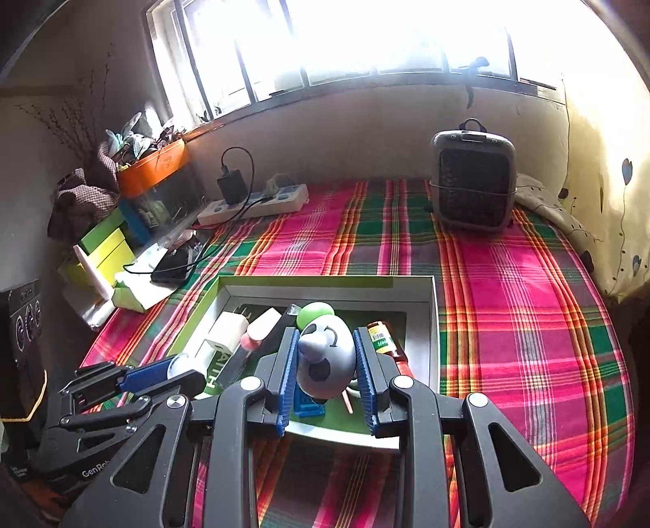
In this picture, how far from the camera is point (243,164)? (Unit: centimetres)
56.3 centimetres
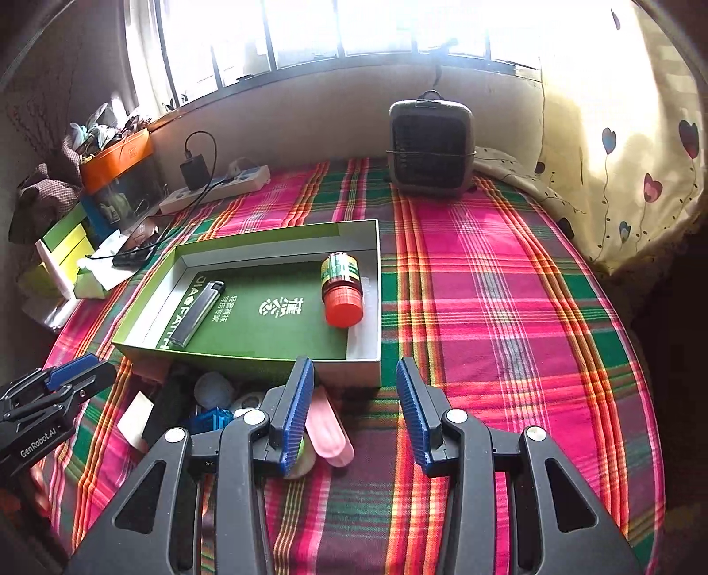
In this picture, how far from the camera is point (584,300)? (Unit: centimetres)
19.0 centimetres
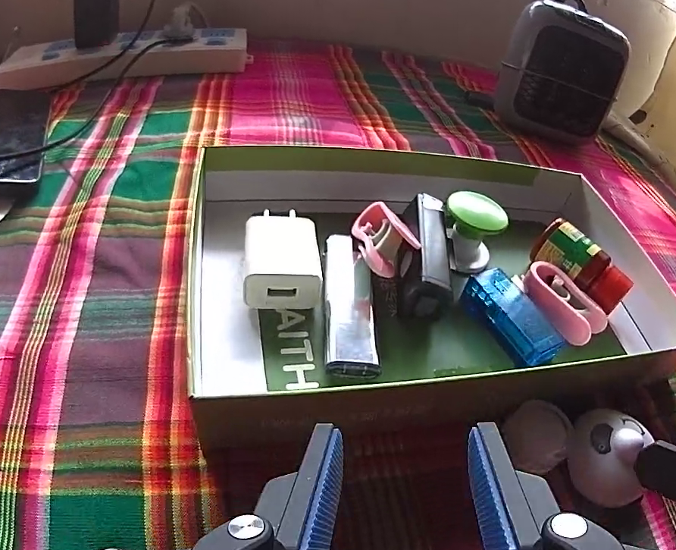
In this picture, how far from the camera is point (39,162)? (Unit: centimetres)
24.7 centimetres
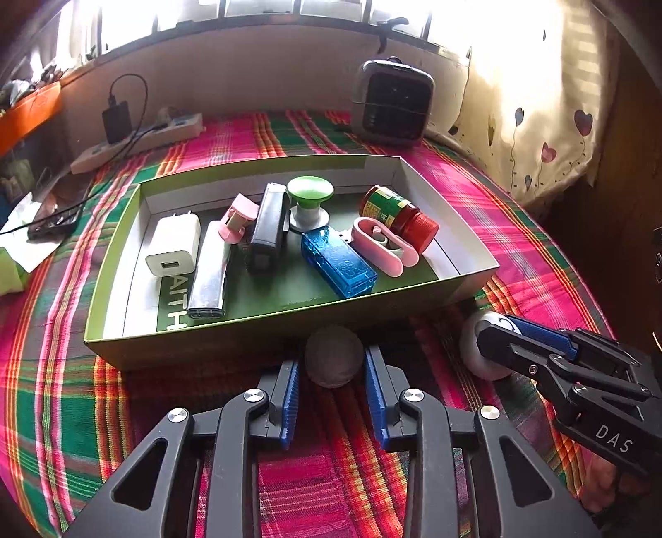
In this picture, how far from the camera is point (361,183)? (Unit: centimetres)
23.3 centimetres
